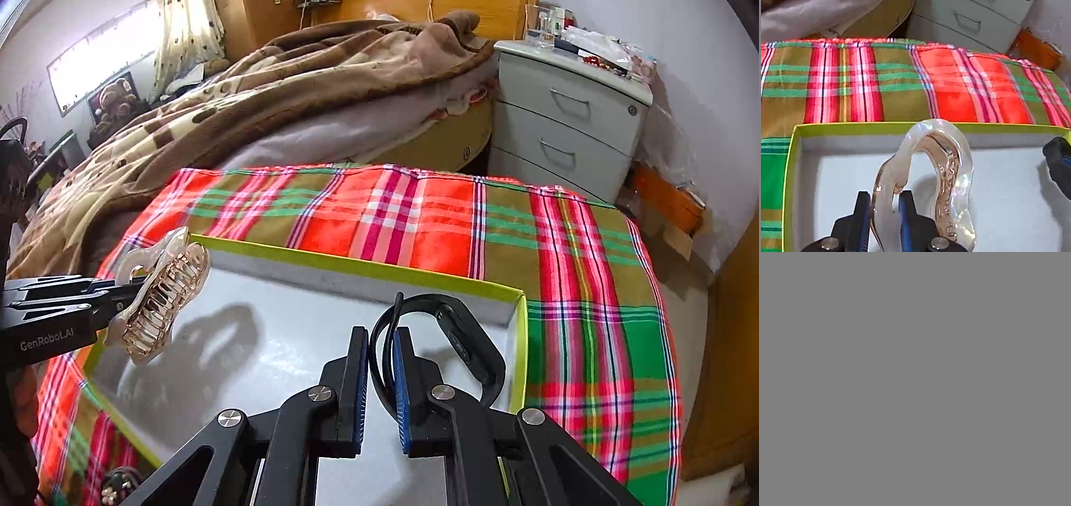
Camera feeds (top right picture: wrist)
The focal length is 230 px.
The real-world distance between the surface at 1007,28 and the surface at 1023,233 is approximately 75.8cm.
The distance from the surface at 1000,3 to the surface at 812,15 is 61.7cm.
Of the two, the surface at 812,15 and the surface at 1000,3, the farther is the surface at 1000,3.
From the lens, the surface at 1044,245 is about 17.5cm away.
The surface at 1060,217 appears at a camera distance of 19.8cm.
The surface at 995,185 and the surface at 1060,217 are 9.3cm apart.
